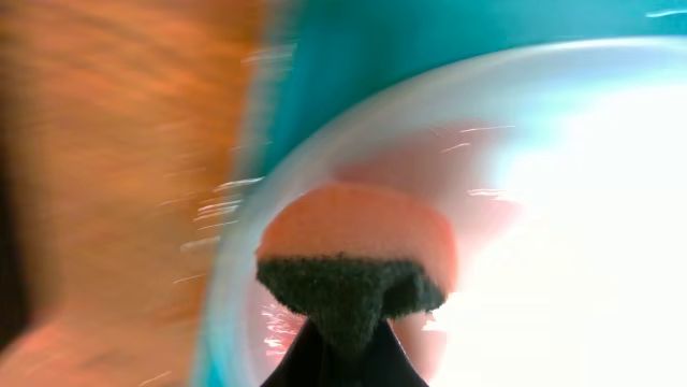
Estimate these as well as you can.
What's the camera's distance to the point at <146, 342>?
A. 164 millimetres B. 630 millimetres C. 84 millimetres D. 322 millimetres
A
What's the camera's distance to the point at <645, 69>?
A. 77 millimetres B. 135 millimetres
A
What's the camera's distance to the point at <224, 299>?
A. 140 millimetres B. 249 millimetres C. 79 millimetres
A
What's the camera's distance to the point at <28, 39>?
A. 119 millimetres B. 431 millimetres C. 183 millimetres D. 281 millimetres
A
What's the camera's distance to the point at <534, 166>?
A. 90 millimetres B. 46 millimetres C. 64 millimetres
A
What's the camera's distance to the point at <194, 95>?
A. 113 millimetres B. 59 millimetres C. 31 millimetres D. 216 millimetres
A
